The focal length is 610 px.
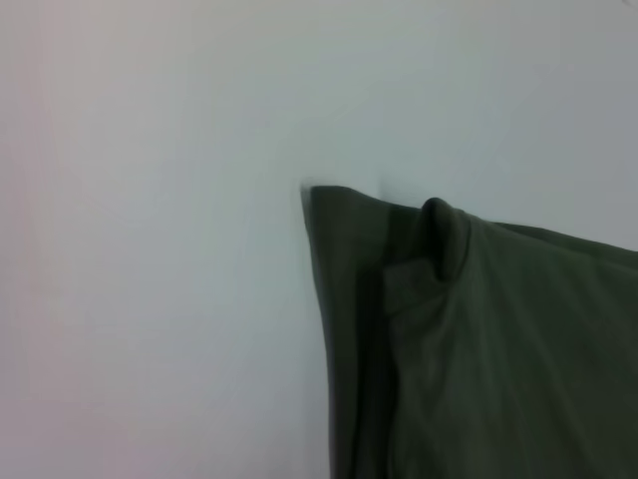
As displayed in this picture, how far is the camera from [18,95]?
18.7cm

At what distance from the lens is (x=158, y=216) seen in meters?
0.20

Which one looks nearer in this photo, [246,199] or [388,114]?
[246,199]

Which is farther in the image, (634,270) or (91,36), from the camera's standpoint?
(634,270)

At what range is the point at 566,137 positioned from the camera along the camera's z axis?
0.35 m

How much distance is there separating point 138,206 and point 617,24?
0.38m

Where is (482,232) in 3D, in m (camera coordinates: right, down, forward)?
(0.077, -0.005, 0.275)

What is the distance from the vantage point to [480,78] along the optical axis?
1.046 feet

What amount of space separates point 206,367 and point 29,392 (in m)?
0.05

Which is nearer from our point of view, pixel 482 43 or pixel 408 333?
pixel 408 333

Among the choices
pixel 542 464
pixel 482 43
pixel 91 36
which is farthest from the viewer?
pixel 482 43

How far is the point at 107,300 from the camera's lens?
0.18m

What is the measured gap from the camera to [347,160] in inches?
9.96

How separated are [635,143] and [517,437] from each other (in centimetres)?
23.0

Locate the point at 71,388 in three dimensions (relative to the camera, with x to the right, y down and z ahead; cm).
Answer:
(-6.8, 4.1, 17.2)

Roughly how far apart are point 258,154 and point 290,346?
73mm

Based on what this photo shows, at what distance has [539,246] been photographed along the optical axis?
29.9 cm

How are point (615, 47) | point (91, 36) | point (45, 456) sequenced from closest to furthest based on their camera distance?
point (45, 456) → point (91, 36) → point (615, 47)

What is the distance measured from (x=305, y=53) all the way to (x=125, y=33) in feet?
0.25

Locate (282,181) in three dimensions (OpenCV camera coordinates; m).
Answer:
(-0.011, -0.024, 0.232)

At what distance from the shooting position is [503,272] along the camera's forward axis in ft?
0.92

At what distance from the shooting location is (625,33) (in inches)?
16.81

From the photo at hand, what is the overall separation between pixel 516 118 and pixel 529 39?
62mm
